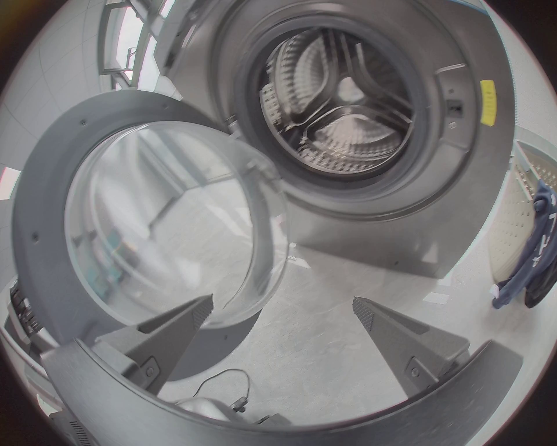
> How far into the scene is the drum @ (x=342, y=104), counting from the camera (inches)?
Relative to the camera, the drum @ (x=342, y=104) sits at a depth of 14.5 in.
> How far into the scene is the point at (x=293, y=215), counting from the camera (inches)?
Relative to the camera, the point at (x=293, y=215) sits at a depth of 18.2 in.
> How far into the scene is the point at (x=372, y=102), counting from the camera (inches)?
Relative to the camera, the point at (x=372, y=102) sits at a depth of 12.3 in.
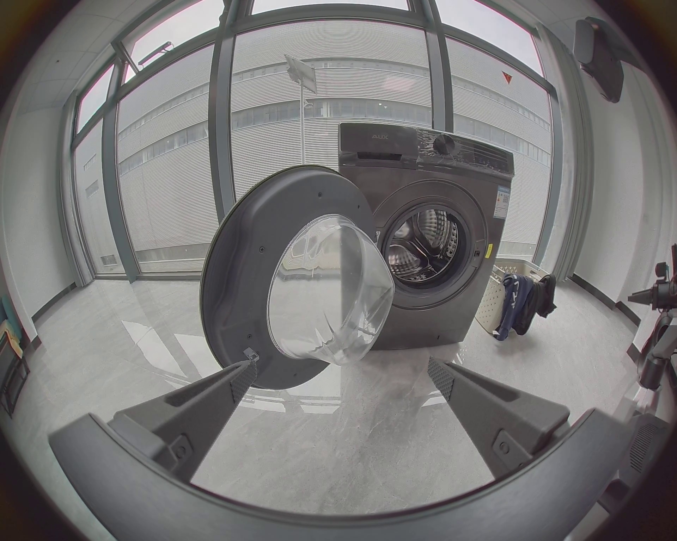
> How far into the scene is the point at (x=469, y=186), counting from the camera (inches)?
Relative to the camera, the point at (x=469, y=186) sits at a depth of 17.9 in.
> How far into the scene is the point at (x=460, y=205), counting from the camera (inches)?
Relative to the camera, the point at (x=460, y=205) sits at a depth of 19.1 in.
> How far into the scene is the point at (x=404, y=393), counting from the camera (inches)?
Relative to the camera, the point at (x=404, y=393) sits at a depth of 22.5 in.
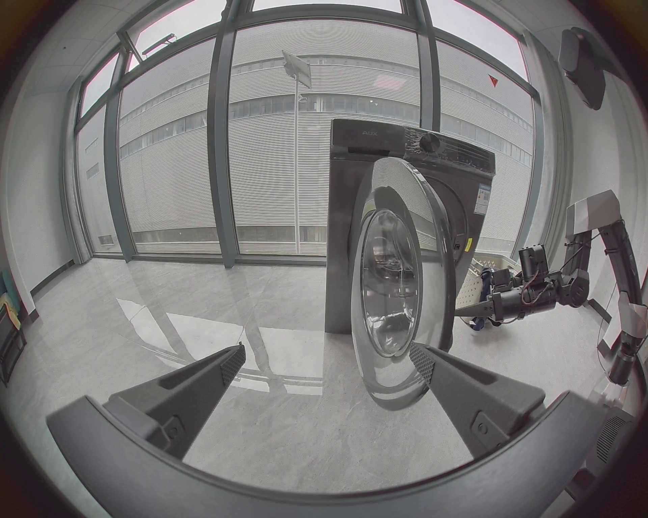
> How far into the scene is the lamp post @ (x=297, y=134), counting from the camera (inches)?
Relative to the camera, the lamp post @ (x=297, y=134) sits at a depth of 41.3 in.
> How far into the scene is the point at (x=430, y=140), counting from the camera (inches)?
Relative to the camera, the point at (x=430, y=140) sits at a depth of 16.0 in.
> How far into the scene is the point at (x=212, y=225), counting from the camera (inches)?
Relative to the camera, the point at (x=212, y=225) sits at a depth of 52.2 in.
